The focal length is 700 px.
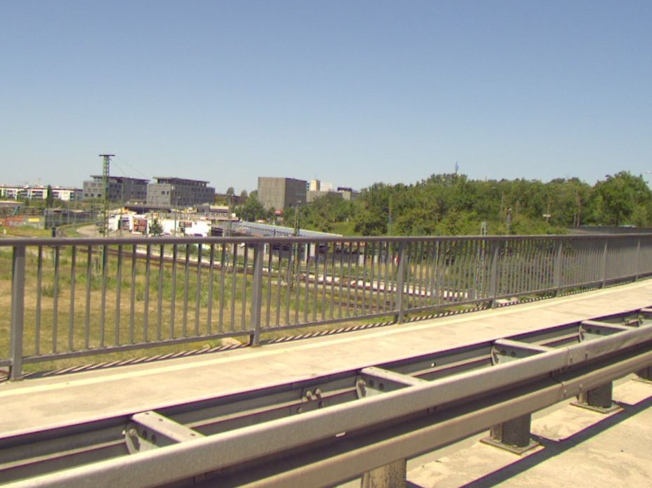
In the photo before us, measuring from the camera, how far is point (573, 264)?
40.8 feet

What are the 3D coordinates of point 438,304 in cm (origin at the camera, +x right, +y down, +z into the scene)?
(134, 71, 887)

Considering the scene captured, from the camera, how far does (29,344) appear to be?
1646 inches

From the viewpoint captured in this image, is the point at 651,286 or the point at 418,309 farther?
the point at 651,286

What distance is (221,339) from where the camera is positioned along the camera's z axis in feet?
147

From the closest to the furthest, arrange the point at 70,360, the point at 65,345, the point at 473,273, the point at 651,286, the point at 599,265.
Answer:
the point at 473,273
the point at 599,265
the point at 651,286
the point at 70,360
the point at 65,345

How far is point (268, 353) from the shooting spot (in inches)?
1788

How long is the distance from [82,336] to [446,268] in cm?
4183

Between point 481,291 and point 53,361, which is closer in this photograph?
point 481,291

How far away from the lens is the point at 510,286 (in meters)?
10.5

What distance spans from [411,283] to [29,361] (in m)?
35.5

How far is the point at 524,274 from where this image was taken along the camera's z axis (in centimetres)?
1086

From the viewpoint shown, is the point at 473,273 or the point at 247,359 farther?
the point at 247,359

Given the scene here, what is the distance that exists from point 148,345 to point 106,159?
34.8 metres

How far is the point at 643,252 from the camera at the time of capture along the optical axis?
15.9 metres

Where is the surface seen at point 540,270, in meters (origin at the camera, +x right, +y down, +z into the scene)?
(3.25, 0.38, 11.37)

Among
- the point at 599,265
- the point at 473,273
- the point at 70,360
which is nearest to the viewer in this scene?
the point at 473,273

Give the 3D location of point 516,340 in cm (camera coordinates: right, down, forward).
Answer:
(197, 98, 775)

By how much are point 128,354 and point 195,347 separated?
17.0ft

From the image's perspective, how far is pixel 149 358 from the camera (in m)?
40.2

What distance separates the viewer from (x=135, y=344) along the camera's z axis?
44872mm

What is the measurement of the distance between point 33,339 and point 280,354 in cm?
1607

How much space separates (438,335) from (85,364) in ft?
113
